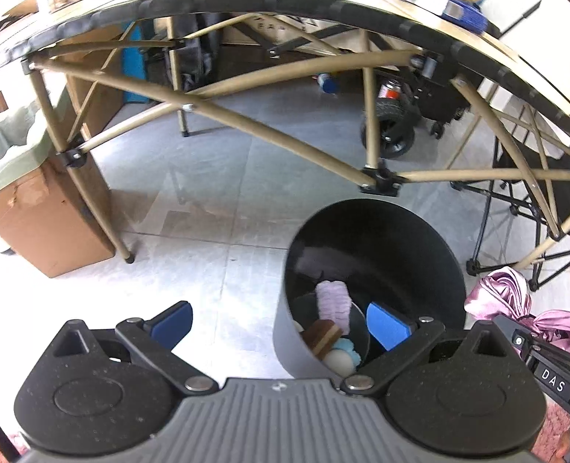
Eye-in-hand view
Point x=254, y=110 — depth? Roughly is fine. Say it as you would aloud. eighty-six centimetres
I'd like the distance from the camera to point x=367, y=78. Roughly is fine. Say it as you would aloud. thirty-three centimetres
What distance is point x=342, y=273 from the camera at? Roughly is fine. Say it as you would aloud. forty-seven centimetres
